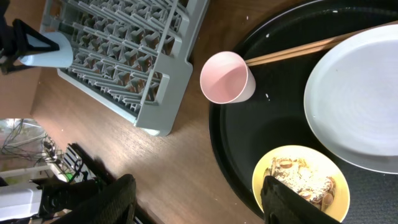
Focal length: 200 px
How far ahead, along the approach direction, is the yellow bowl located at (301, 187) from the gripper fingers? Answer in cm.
~15.2 centimeters

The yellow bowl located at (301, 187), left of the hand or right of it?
Right

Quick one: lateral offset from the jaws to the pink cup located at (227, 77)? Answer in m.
0.047 meters right

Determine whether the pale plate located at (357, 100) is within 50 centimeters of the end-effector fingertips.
Yes

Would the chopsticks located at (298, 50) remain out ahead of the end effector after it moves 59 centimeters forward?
No

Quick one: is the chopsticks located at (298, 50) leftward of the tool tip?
No

